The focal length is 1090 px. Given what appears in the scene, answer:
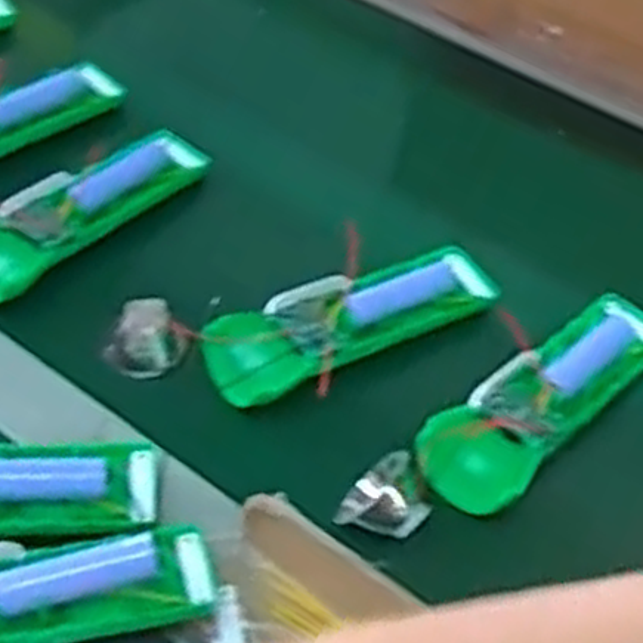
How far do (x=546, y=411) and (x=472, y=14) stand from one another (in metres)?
0.35

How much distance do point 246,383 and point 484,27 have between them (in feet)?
1.23

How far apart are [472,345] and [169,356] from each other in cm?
17.0

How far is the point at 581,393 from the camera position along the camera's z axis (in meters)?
0.57

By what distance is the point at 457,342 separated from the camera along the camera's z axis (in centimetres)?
62.4

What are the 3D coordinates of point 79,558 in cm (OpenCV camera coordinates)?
(-10.3, 9.9, 47.1)

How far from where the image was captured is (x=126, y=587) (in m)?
0.47

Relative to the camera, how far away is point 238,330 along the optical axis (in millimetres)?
576

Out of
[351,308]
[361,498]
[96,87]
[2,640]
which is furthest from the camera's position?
[96,87]

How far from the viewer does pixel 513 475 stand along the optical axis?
53.7 cm

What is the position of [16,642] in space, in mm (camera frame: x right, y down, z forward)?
(-124, 130, 457)

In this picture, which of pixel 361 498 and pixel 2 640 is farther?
pixel 361 498

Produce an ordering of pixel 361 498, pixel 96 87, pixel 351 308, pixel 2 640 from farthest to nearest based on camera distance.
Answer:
1. pixel 96 87
2. pixel 351 308
3. pixel 361 498
4. pixel 2 640

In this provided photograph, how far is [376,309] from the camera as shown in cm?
59.4

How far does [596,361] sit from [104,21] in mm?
534

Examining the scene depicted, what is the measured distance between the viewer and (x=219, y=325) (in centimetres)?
57.7

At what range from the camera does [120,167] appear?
644 mm

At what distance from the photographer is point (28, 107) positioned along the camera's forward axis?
2.194ft

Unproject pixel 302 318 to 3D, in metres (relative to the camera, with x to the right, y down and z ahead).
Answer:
(-0.010, -0.002, 0.581)

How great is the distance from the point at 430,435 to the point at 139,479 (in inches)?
5.56

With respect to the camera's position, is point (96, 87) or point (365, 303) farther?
point (96, 87)

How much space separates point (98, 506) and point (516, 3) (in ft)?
1.54

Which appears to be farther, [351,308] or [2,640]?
[351,308]
